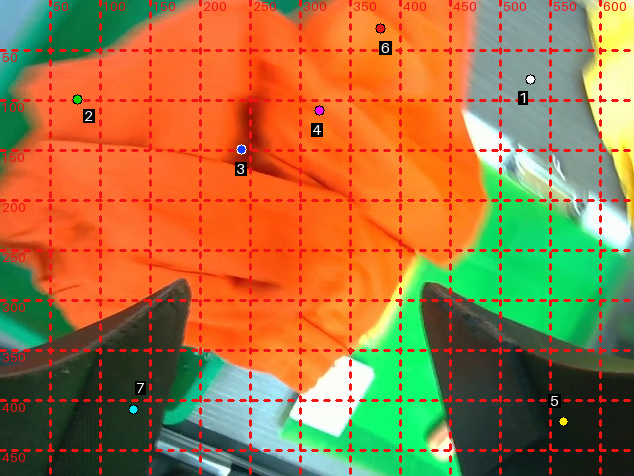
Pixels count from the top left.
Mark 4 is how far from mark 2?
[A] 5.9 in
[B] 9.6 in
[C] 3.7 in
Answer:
[A] 5.9 in
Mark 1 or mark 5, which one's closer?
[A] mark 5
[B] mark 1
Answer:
[A] mark 5
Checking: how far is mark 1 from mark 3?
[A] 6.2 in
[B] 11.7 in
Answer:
[B] 11.7 in
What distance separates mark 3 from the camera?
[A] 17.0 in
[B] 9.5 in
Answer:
[B] 9.5 in
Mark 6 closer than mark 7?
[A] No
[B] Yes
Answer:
[A] No
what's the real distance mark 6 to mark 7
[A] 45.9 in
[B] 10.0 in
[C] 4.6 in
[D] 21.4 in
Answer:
[B] 10.0 in
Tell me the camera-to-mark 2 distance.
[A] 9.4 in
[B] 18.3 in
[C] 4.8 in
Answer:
[A] 9.4 in
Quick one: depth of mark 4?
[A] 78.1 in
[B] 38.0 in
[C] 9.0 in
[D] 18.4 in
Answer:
[C] 9.0 in
